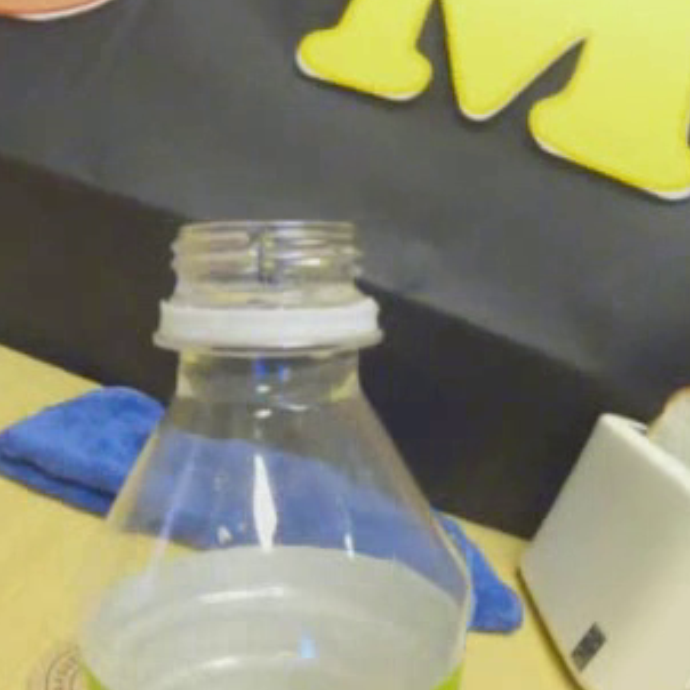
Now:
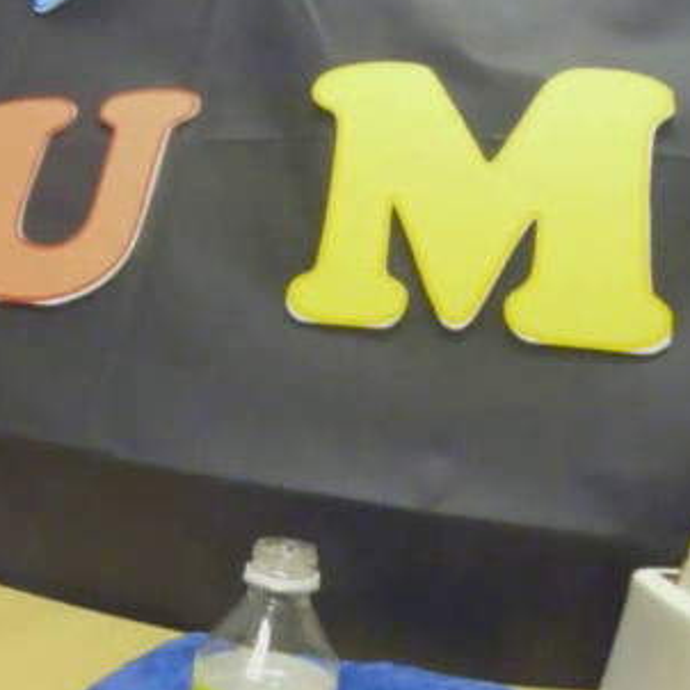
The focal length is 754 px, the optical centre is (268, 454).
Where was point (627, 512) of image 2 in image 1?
[607, 351]
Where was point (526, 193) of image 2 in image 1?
[582, 12]
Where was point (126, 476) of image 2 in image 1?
[76, 213]
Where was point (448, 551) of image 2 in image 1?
[406, 348]
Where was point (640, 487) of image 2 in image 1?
[628, 328]
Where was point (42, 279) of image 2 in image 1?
out of view
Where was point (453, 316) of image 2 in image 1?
[475, 106]
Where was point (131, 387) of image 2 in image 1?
[103, 120]
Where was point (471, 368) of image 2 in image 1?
[482, 164]
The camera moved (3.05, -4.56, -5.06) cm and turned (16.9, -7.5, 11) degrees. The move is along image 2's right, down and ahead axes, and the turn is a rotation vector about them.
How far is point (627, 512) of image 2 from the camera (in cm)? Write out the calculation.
Match in image 1: (607, 351)
Lens distortion: too large to triangulate
Estimated depth ~ 58.6 cm
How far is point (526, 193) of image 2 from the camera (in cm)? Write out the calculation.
Match in image 1: (582, 12)
Lens distortion: too large to triangulate
Estimated depth ~ 62.8 cm
